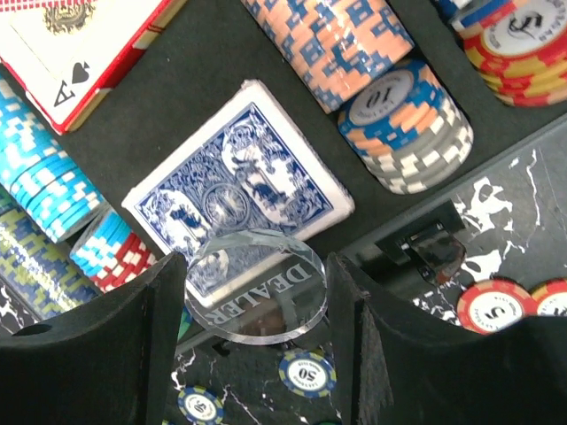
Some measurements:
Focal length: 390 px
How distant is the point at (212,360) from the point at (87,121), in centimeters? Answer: 19.3
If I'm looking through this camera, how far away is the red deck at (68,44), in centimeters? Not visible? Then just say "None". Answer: 16.0
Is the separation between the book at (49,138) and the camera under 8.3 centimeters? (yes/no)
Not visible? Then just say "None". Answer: None
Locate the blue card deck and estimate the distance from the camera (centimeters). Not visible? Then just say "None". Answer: (241,190), 16.6 centimeters
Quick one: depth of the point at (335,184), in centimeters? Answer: 15.8
